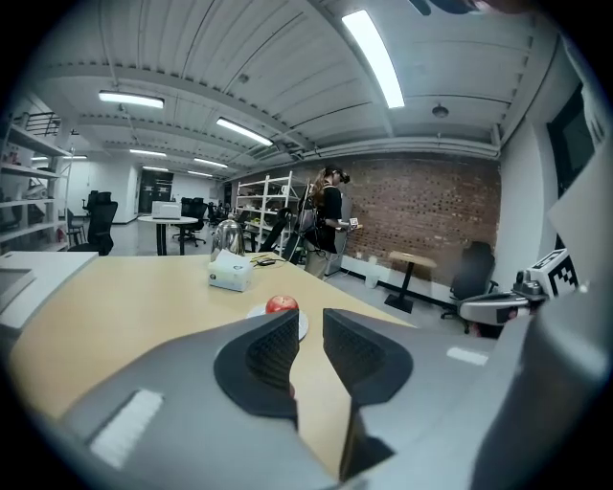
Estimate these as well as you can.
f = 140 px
Camera distance of pixel column 398, row 251? Answer: 7.6 feet
Find the depth of pixel column 268, row 129. Answer: 8.7 feet
what is distance of pixel column 416, row 268 to the camera Answer: 6.9 feet
What's the camera depth reading for pixel column 359, row 153? Answer: 8.5 feet
What depth does the camera see pixel column 416, row 186 at? Answer: 6.8 feet
What distance separates pixel column 308, row 123 from the camera? Answer: 7.8 feet
Has pixel column 337, row 120 got more than 4 feet of space between it and the camera? (Y/N) Answer: Y
